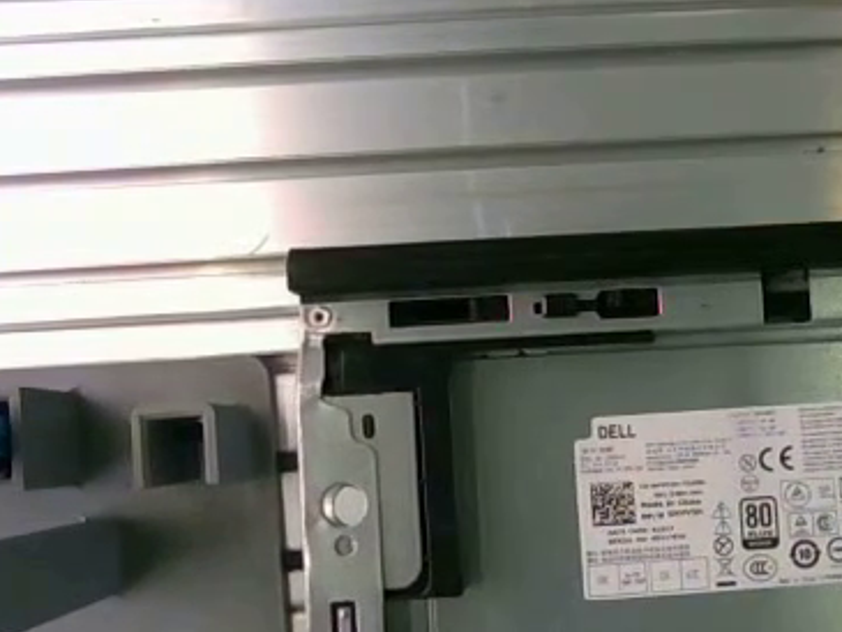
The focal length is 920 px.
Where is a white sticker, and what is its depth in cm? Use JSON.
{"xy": [750, 497], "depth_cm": 21.3}
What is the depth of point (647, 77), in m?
0.38
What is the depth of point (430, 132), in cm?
37.3
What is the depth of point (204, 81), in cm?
37.2
